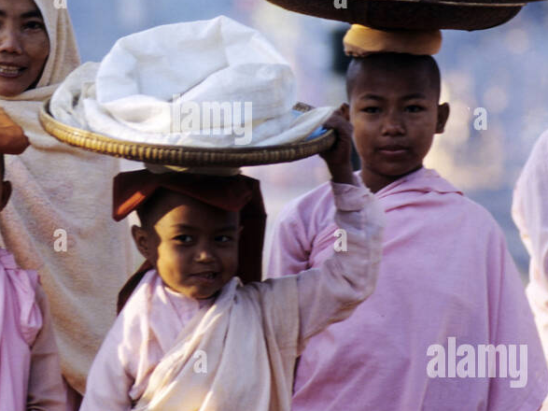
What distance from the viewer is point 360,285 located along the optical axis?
397cm

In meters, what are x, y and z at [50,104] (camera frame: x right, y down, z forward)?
(-0.66, -0.30, 4.02)

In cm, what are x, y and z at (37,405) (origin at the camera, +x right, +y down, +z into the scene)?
(-70, 59, 405)

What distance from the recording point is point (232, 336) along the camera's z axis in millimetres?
3905

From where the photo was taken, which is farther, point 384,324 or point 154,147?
point 384,324

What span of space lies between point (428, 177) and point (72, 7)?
33036 millimetres

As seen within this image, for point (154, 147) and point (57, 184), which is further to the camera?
point (57, 184)

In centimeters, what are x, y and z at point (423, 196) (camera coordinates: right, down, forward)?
(49, -3, 459)

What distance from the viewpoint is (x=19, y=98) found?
4.45 metres

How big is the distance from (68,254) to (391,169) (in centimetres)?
110

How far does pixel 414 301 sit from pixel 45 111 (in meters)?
1.38

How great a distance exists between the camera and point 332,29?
27.5 feet

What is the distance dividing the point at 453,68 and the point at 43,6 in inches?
835

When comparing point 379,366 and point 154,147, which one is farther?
point 379,366

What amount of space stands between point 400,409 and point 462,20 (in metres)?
1.27

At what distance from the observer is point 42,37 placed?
4.51m

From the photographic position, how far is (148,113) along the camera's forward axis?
376 centimetres

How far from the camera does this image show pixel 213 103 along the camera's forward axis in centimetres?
375

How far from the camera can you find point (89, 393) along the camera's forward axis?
3.92m

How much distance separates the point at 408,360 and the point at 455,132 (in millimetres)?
21896

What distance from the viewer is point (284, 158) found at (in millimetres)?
3729
